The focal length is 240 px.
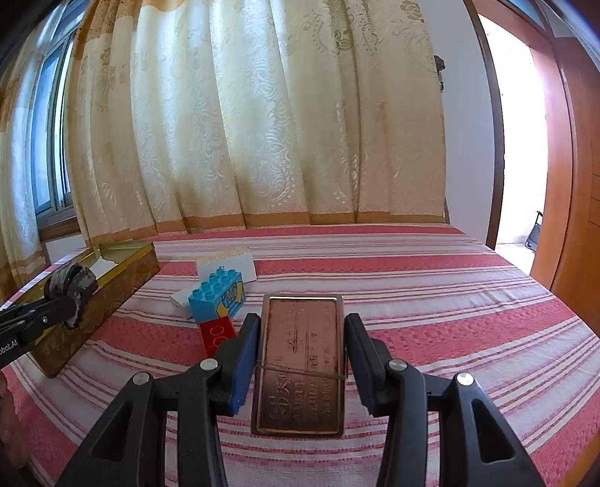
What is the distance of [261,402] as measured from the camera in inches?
3.28

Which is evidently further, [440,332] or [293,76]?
[293,76]

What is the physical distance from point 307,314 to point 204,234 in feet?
1.60

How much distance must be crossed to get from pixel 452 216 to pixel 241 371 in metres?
0.69

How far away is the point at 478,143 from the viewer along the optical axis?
506mm

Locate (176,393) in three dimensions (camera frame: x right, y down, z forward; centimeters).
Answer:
(-4.3, 5.1, 6.1)

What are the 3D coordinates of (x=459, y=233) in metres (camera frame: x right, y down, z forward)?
(0.378, -0.030, 0.469)

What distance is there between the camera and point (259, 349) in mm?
100

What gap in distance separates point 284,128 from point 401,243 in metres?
0.33

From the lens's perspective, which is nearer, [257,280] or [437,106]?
[257,280]

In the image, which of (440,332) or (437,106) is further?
(437,106)

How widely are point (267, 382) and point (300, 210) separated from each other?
0.47 metres

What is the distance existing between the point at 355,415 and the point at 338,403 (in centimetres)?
6.8

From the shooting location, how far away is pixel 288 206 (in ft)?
1.75

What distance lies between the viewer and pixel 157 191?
495 millimetres

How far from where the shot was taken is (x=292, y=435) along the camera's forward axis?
0.239 feet

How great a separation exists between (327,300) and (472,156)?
2.282 feet

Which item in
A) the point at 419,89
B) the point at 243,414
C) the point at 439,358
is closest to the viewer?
the point at 243,414

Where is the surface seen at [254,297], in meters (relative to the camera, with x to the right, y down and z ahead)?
(-0.055, 0.065, 0.274)

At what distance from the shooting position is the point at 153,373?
0.509 ft

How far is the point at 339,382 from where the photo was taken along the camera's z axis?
3.48 inches

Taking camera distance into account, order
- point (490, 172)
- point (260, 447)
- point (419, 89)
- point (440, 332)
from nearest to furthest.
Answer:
point (260, 447), point (440, 332), point (419, 89), point (490, 172)

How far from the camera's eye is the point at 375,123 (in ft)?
1.45
